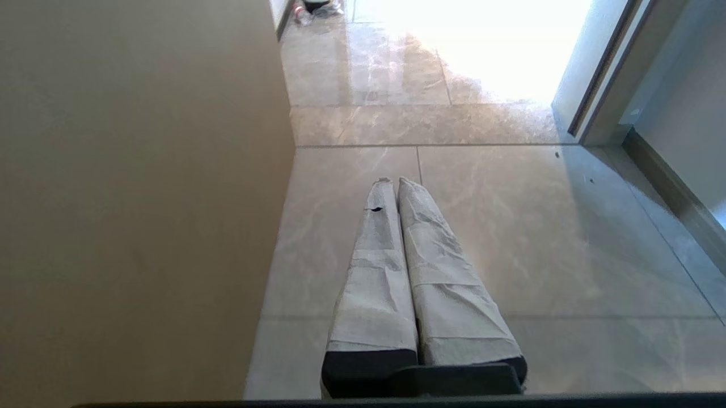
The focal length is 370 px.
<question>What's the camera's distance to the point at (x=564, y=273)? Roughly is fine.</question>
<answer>~89 centimetres.</answer>
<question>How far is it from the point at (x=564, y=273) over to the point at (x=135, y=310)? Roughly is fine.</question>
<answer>~88 centimetres.</answer>
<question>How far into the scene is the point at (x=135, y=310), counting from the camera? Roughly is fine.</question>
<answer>~40 centimetres.</answer>
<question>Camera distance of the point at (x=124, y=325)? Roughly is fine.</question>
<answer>~38 centimetres.</answer>
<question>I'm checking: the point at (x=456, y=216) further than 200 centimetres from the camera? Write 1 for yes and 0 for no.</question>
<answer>0</answer>
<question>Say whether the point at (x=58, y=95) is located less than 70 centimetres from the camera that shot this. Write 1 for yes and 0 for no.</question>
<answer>1</answer>
